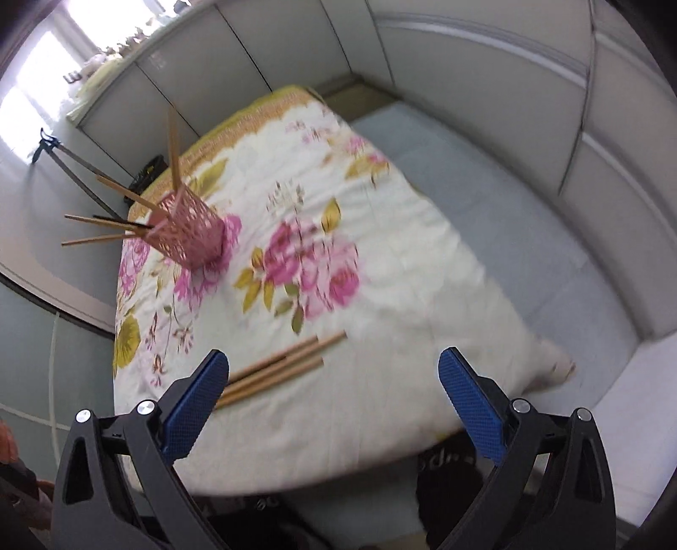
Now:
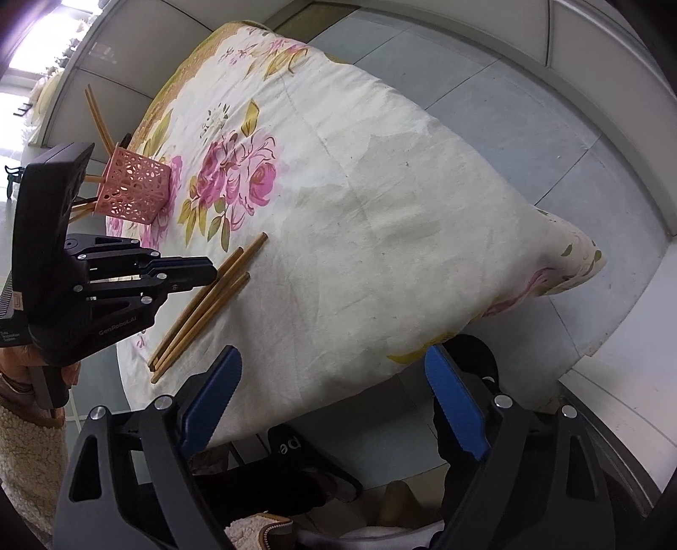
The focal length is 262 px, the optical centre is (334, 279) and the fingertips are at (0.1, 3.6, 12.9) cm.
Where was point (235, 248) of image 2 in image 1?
[310, 335]
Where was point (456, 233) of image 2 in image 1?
[491, 358]
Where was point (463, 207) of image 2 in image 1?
[498, 342]
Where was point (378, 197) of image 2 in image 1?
[444, 327]
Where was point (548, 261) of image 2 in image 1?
[539, 376]
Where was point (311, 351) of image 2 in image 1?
[375, 428]
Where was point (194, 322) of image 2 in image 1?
[247, 386]
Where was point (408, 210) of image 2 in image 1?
[463, 339]
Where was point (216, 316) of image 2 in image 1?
[275, 386]
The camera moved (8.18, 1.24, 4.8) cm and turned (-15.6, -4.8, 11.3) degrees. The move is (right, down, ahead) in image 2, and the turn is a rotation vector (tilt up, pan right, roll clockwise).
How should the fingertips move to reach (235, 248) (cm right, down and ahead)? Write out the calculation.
In image 1: (310, 335)
Lens distortion: small
Corrected for the turn = (310, 335) rotated by (15.6, 4.8, -11.3) degrees = (336, 265)
Disparity in x = 336 - 235 = 101 px
Pixels from centre = 336 - 334 = 2 px
Depth = (focal length · move right - pixels from centre · move ahead) / disparity = (262 · 8.18 - 2 · 4.8) / 101 = (2143.16 - 9.6) / 101 = 2133.56 / 101 = 21.1 cm
Right of the camera ≈ -8.4 cm
Down from the camera ≈ -2.7 cm
From the fingertips = (right, down, depth) - fingertips = (-8.4, -2.7, 21.1) - (0.1, 3.6, 12.9) = (-8.5, -6.3, 8.2) cm
Between the fingers? no
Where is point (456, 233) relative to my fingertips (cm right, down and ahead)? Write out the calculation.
In image 1: (491, 358)
Lens distortion: too large to triangulate
Depth ≈ 11.9 cm
Right of the camera ≈ 6.1 cm
Down from the camera ≈ -2.3 cm
From the fingertips = (right, down, depth) - fingertips = (6.1, -2.3, 11.9) - (0.1, 3.6, 12.9) = (6.0, -5.9, -1.0) cm
Between the fingers? no
